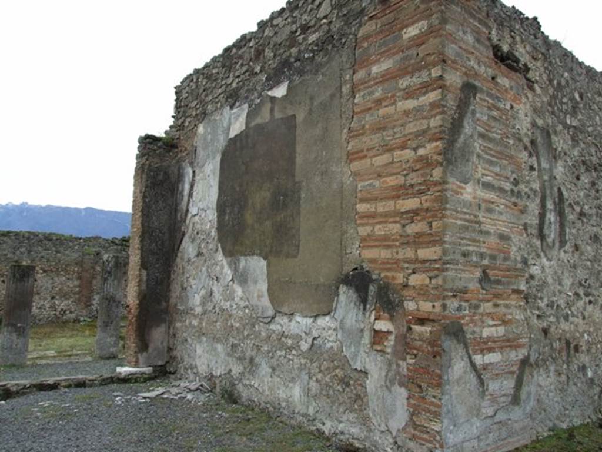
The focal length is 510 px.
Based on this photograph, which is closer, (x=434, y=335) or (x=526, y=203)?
(x=434, y=335)

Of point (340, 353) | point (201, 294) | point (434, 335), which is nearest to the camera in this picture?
point (434, 335)

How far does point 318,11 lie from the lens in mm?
4633

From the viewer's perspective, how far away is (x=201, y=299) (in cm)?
605

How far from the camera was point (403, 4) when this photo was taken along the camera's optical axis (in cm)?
373

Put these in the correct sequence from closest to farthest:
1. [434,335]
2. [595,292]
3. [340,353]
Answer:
1. [434,335]
2. [340,353]
3. [595,292]

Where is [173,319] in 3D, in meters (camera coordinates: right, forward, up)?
(-1.67, 6.67, -1.23)

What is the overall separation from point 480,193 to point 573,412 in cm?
233

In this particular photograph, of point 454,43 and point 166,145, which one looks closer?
point 454,43

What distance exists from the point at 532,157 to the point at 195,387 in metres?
4.21

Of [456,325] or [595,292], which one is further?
[595,292]

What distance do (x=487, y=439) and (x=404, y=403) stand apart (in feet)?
2.12

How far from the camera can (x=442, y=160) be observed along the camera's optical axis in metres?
3.35

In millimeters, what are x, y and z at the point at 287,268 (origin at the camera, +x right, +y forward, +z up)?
(-121, 4672, -391)

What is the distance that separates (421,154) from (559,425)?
8.66ft

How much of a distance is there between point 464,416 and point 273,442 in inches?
60.3

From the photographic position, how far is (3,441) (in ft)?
13.5

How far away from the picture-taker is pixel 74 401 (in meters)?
5.38

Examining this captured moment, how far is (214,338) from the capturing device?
5.69 metres

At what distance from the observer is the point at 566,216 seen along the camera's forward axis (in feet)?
15.4

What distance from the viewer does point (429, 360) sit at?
3.27 meters

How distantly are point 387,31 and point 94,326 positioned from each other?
15.6 metres

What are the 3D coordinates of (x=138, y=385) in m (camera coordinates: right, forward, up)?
(-1.96, 6.15, -1.93)
